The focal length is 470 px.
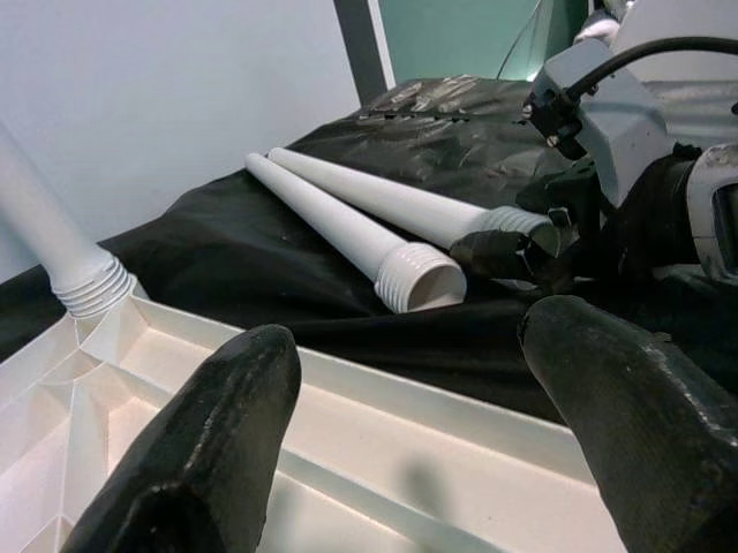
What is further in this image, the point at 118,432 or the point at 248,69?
the point at 248,69

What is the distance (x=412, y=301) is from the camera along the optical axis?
0.27 metres

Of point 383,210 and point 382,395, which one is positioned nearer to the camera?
point 382,395

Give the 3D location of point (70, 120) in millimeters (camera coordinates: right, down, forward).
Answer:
(-309, -156, 471)

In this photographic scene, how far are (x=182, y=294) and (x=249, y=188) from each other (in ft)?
0.58

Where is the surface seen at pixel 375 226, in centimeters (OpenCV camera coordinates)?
(-0.1, -3.4, 33.7)

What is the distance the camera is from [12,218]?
28.1 centimetres

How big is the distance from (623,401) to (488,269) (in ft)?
0.67

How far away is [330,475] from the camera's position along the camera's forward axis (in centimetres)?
20.9

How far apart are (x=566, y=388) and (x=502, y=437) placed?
123 millimetres

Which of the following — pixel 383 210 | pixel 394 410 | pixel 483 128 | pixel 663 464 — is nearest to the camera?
pixel 663 464

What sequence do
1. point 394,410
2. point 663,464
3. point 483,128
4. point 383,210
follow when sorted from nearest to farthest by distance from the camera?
point 663,464 < point 394,410 < point 383,210 < point 483,128

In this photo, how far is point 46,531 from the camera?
204 mm

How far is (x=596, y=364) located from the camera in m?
0.08

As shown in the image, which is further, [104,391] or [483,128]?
[483,128]

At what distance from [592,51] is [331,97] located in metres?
0.54

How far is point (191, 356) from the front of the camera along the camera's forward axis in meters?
0.29

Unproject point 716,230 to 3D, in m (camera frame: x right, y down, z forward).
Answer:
(0.143, -0.018, 0.198)

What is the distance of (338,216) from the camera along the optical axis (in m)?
0.36

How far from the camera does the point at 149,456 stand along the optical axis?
0.06 meters

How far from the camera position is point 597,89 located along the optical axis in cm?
21.7

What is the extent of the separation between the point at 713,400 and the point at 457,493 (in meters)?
0.15

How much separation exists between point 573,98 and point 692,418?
187 millimetres
